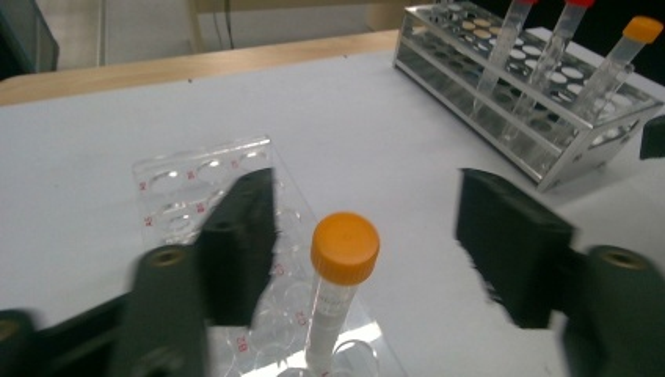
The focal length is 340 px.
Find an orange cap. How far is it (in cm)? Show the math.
Location: (345, 239)
Opposite edges: (335, 283), (353, 213)
Apparent size = √((353 − 335)² + (283 − 213)²) = 72 px
Actual size ≈ 2.2 cm
Distance = focal length × actual size / apparent size = 340 × 2.2 / 72 = 10.4 cm
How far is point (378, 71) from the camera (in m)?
0.434
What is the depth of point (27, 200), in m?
0.250
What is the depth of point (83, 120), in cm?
31.7
